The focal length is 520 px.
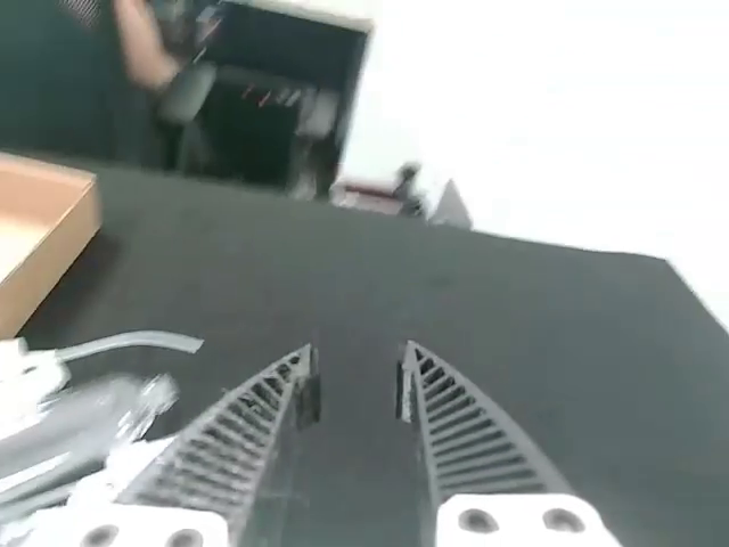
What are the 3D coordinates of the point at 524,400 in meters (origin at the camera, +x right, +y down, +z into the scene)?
(0.124, 0.098, 0.383)

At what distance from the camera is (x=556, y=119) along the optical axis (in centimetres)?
132.4

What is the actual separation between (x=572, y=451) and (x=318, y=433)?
17.7 centimetres

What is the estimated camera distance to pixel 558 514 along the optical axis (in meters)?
0.078

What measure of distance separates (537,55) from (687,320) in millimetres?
1004

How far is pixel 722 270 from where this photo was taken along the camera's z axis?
978mm

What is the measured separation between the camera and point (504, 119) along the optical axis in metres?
1.429

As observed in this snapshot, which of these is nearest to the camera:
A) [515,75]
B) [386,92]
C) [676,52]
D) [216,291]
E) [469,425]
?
[469,425]

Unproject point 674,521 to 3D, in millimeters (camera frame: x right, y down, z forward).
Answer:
(205, 163, 332)

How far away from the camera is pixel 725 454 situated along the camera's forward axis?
38.1cm

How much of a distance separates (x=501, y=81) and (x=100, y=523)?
148.5 cm

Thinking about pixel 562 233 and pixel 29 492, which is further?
pixel 562 233

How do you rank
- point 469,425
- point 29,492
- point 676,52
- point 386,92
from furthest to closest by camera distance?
point 386,92 → point 676,52 → point 29,492 → point 469,425

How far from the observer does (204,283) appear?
409 millimetres

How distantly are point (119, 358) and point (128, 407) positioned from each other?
0.054 metres

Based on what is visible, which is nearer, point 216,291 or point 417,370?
point 417,370

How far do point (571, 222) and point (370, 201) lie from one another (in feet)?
2.338

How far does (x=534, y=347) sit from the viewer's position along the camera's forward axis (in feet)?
1.404

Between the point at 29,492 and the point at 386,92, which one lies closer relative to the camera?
the point at 29,492

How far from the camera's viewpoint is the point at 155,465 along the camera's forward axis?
88 millimetres

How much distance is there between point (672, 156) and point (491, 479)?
1.283m

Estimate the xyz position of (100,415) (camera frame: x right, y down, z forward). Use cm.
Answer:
(-14.5, 8.4, 29.4)

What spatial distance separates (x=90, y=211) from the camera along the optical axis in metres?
0.412
